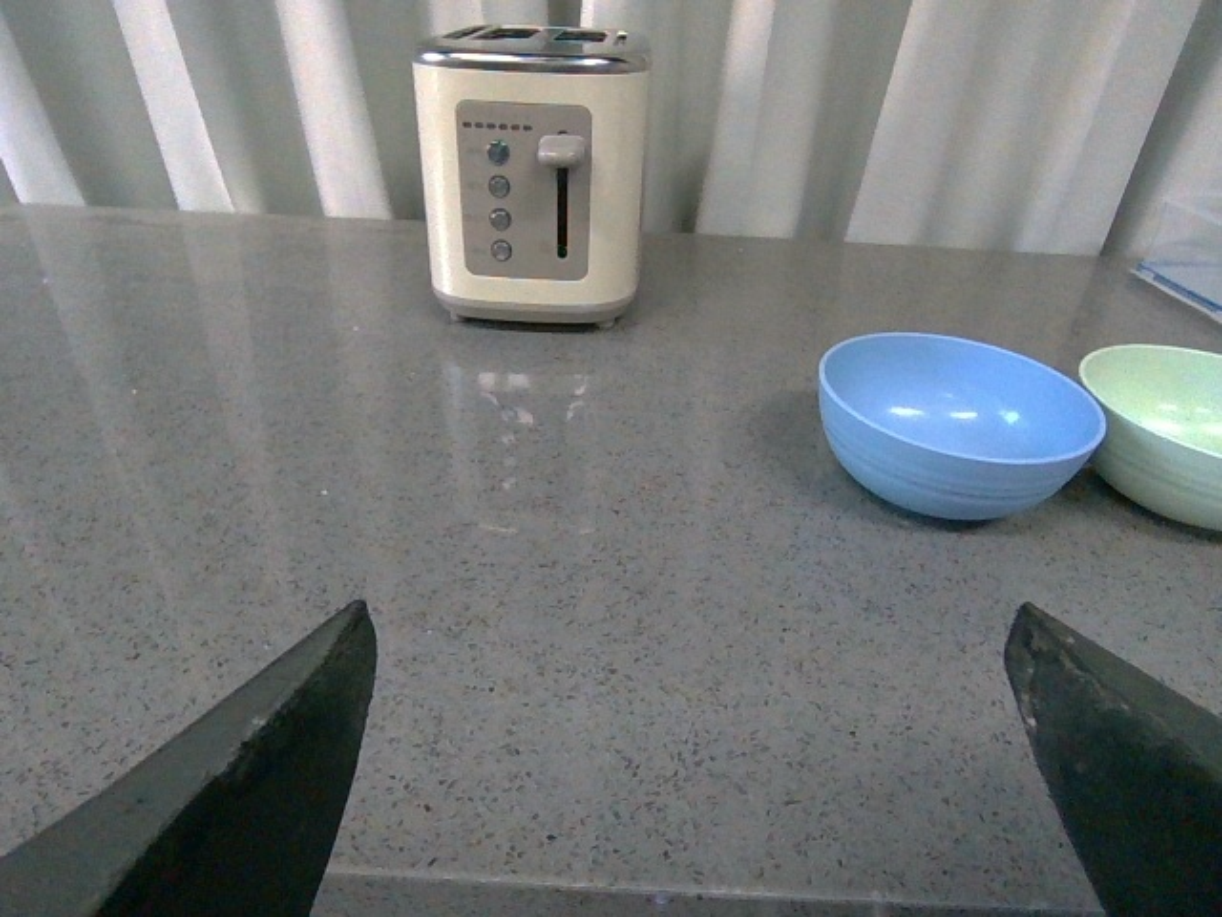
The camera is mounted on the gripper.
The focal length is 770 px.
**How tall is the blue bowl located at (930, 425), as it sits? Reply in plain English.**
In this pose, the height of the blue bowl located at (930, 425) is 2.2 inches.

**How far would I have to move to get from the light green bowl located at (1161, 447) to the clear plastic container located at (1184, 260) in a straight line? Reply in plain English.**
The clear plastic container located at (1184, 260) lies at a distance from the light green bowl located at (1161, 447) of about 21.1 inches.

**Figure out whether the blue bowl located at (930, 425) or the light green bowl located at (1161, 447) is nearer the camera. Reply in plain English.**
Of the light green bowl located at (1161, 447) and the blue bowl located at (930, 425), the lower depth value goes to the light green bowl.

